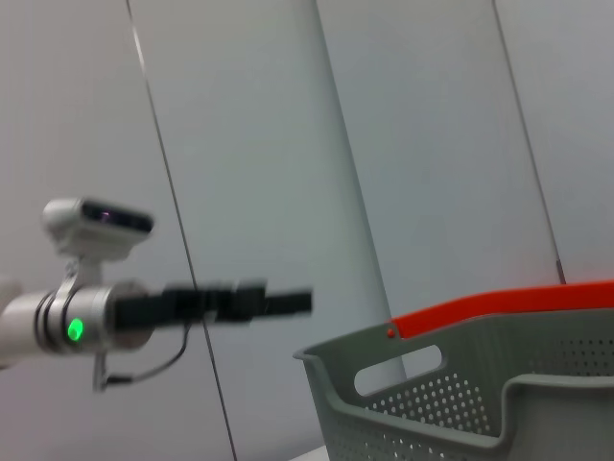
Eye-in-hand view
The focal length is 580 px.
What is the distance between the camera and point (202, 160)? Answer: approx. 0.881 metres
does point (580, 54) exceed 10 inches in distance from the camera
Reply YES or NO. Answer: YES
